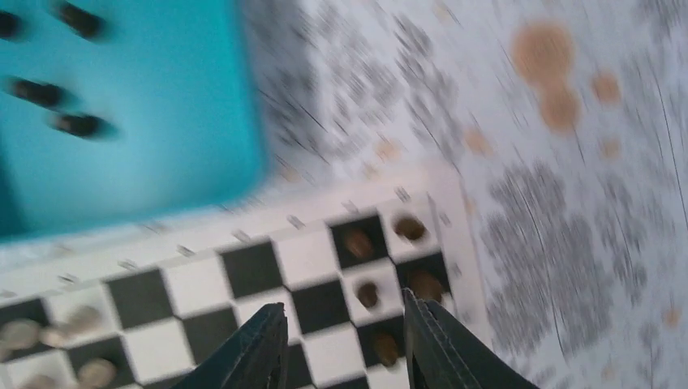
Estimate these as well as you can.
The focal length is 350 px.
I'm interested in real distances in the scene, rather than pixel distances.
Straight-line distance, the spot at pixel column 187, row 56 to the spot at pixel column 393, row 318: 0.22 m.
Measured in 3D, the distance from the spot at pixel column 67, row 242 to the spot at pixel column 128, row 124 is 0.08 m.
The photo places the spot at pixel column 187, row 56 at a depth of 0.22 m.
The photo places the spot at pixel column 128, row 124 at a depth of 0.22 m.
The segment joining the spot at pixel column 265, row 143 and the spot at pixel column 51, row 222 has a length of 0.14 m.
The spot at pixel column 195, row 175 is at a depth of 0.22 m.
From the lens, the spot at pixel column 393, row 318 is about 0.24 m away.
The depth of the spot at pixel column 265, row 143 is 0.23 m.
